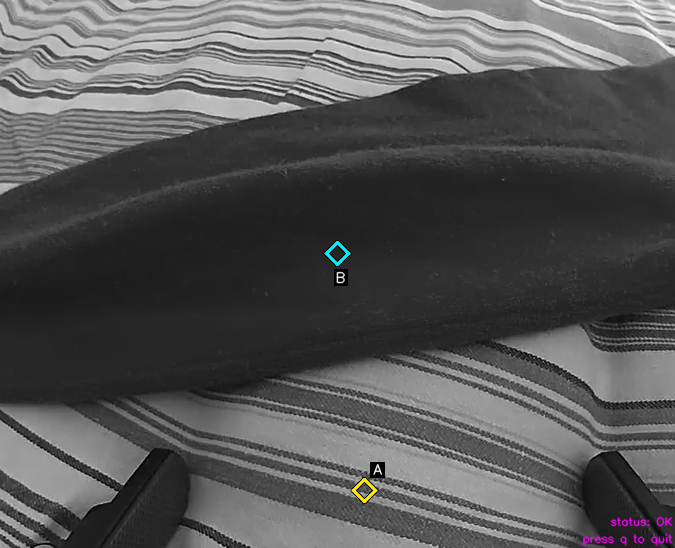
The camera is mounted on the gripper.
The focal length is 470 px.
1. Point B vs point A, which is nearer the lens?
point A
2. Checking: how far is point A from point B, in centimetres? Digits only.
5.3
